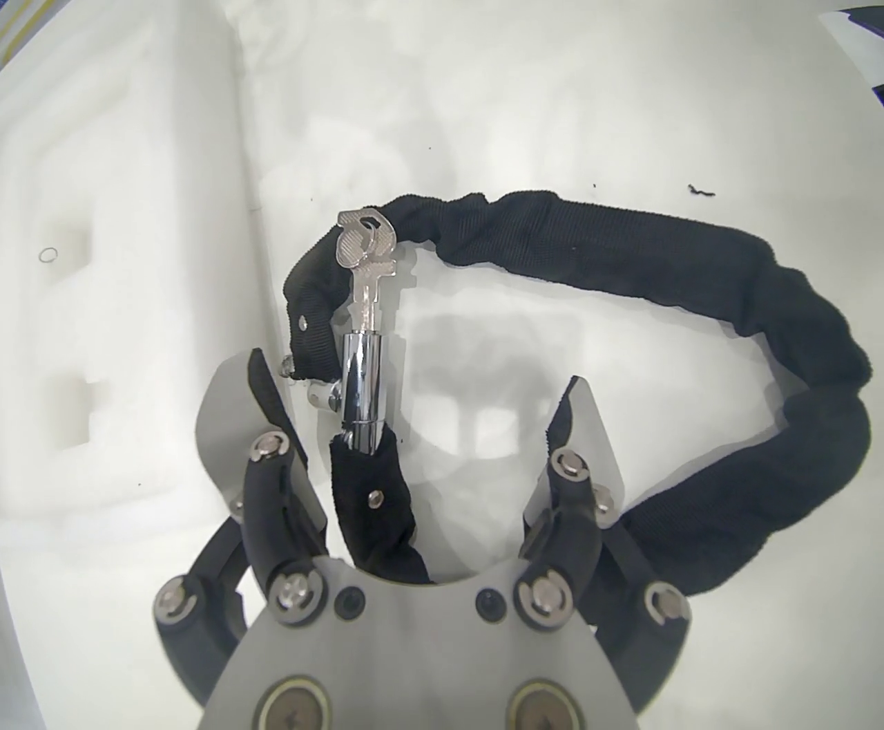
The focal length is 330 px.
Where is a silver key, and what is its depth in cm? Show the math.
Pixel: (367, 242)
Edge pixels: (364, 331), (366, 208)
Span in the image = sqrt((366 - 364)^2 + (331 - 208)^2) = 123 px
Physical span ≈ 4.9 cm
Depth = focal length * physical span / span in the image = 330 * 4.9 / 123 = 13.1 cm
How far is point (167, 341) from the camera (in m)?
0.137
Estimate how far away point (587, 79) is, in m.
0.144
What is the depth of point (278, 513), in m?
0.072
